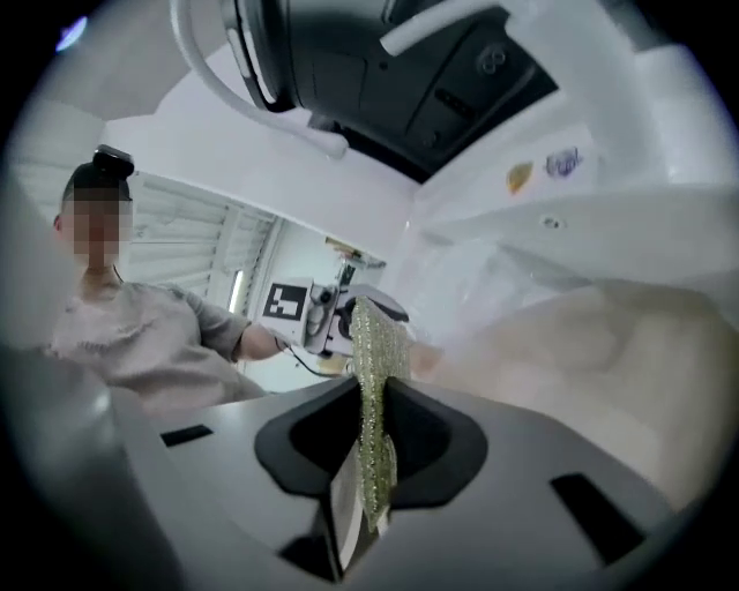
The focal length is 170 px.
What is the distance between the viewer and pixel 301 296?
22.9 cm

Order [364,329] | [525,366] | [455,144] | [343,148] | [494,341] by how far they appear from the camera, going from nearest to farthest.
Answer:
[364,329]
[525,366]
[494,341]
[455,144]
[343,148]

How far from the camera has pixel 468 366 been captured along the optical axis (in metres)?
0.227

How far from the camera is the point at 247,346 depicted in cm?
36.1

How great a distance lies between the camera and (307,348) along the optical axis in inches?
8.94

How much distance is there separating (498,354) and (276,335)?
301 millimetres

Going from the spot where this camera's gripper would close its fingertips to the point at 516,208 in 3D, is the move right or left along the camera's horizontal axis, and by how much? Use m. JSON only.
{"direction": "right", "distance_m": 0.163}

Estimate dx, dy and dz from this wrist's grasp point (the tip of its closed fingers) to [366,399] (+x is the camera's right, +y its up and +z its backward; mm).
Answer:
(3, -9, 13)

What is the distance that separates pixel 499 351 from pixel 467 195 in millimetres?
231

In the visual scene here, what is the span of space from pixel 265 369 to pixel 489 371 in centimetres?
428.7

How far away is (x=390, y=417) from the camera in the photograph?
92 mm

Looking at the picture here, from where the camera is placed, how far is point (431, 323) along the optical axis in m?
0.307

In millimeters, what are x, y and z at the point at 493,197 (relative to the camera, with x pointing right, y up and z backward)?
(149, 118, -175)

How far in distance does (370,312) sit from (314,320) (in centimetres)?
14.7

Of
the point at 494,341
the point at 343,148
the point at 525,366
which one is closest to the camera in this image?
the point at 525,366

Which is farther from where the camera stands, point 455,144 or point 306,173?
point 306,173

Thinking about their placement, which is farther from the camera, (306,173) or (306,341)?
(306,173)

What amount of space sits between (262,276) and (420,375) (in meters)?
3.768

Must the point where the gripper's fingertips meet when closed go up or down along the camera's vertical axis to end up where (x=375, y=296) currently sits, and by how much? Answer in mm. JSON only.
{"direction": "up", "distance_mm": 49}

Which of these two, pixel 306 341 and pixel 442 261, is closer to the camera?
pixel 306 341

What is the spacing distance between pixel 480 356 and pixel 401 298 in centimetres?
21.8

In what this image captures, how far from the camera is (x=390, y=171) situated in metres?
0.464

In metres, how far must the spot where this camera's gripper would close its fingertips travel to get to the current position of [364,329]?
0.030

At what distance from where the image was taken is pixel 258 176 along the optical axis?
385 millimetres

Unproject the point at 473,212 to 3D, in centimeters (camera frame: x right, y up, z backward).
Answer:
(14.0, 11.2, -21.1)

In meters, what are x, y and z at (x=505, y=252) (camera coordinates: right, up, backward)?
(0.198, 0.062, -0.221)

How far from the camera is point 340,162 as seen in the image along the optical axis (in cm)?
42.7
